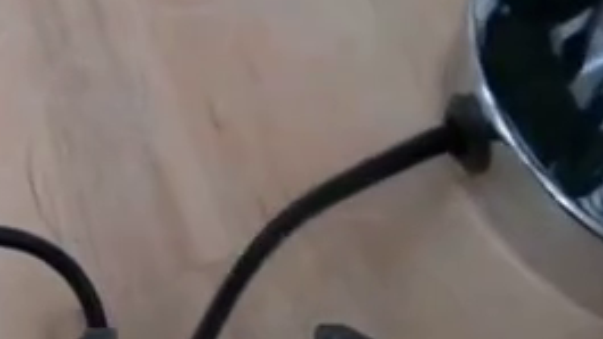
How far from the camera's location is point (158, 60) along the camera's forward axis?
0.475 feet

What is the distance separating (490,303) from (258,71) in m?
0.058

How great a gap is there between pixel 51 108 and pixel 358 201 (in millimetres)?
59

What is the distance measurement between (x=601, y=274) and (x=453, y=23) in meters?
0.056

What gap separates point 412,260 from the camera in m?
0.128

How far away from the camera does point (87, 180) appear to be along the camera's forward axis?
12.9cm

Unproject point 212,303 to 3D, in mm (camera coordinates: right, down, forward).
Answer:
(-14, 22, 119)

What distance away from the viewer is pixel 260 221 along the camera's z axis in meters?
0.127

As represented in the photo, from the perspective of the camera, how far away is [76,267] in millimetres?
119

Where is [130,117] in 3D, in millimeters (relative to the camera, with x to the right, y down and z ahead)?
(-32, -10, 137)

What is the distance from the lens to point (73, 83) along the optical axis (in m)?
0.141

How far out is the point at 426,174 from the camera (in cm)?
13.7

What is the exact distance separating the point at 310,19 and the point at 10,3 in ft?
0.202

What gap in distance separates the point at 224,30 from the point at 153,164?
0.033 meters

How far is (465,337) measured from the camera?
0.400ft

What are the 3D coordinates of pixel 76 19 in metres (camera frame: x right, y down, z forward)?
(-0.046, -0.031, 0.150)

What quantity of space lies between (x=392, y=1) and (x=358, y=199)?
0.044 m

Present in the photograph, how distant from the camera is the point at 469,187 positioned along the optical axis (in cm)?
13.5

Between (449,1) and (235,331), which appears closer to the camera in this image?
(235,331)

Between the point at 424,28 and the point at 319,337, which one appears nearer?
the point at 319,337
